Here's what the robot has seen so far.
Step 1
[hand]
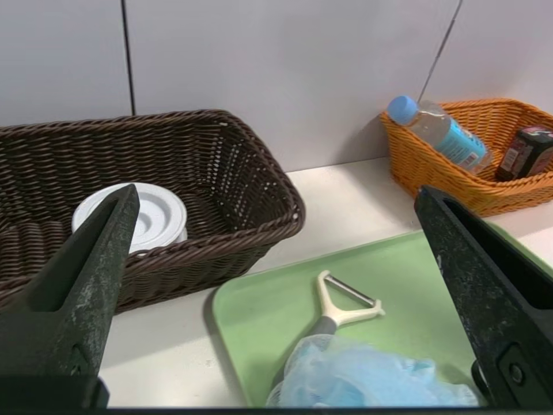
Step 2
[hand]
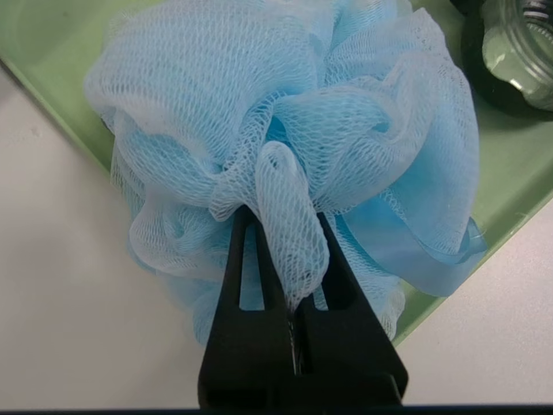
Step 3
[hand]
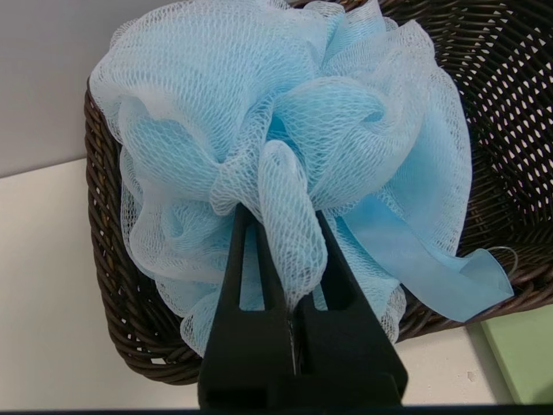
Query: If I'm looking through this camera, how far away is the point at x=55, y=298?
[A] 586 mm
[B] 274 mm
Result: [B] 274 mm
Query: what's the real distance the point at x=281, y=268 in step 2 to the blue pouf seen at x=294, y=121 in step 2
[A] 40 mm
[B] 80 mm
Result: [A] 40 mm
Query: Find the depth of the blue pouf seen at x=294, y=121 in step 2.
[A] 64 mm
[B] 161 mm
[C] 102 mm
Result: [C] 102 mm
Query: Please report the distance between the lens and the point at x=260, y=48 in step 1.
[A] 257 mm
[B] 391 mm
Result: [B] 391 mm
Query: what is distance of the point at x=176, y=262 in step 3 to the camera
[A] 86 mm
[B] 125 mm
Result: [B] 125 mm
